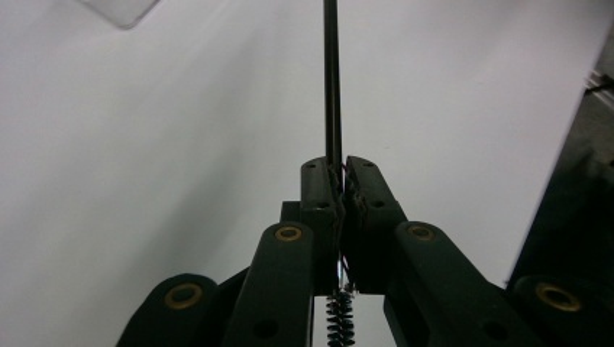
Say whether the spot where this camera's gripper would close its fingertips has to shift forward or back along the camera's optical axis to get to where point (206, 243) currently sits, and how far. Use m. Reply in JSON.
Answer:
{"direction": "forward", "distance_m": 0.082}

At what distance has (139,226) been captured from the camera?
19.0 centimetres

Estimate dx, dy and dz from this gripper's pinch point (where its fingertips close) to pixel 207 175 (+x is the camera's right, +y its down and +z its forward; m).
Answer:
(-0.074, -0.006, 0.090)

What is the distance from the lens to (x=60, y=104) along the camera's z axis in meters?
0.195

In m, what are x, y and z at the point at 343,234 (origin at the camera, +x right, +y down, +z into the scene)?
(0.010, 0.017, 0.089)

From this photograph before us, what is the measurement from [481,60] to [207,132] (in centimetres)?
22.9

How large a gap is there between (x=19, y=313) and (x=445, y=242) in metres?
0.222

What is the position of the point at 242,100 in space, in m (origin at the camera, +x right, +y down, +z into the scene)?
(-0.045, -0.051, 0.217)

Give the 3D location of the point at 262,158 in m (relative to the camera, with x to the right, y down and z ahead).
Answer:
(-0.030, -0.011, 0.212)

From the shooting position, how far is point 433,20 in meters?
0.260

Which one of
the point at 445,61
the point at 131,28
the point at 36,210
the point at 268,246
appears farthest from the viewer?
the point at 445,61

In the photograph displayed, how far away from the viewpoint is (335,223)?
80 mm

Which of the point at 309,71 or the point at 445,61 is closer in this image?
the point at 309,71

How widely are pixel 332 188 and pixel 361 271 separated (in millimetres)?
25

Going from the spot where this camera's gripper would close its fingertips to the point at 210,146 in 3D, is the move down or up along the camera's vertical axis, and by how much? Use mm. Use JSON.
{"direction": "up", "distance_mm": 25}

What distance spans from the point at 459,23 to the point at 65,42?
0.971 feet

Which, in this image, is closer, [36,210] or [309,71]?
[36,210]

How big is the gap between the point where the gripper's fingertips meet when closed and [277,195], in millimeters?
100

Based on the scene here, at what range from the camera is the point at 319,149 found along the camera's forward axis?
221 millimetres

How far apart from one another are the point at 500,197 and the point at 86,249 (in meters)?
0.284

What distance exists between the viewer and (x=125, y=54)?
209 mm

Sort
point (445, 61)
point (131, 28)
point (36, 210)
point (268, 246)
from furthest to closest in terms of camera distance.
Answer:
1. point (445, 61)
2. point (131, 28)
3. point (36, 210)
4. point (268, 246)

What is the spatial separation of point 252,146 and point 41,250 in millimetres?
136

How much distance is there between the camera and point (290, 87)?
0.225m

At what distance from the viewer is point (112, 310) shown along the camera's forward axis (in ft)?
0.588

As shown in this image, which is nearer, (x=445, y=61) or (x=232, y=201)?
(x=232, y=201)

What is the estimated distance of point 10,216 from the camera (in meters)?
0.179
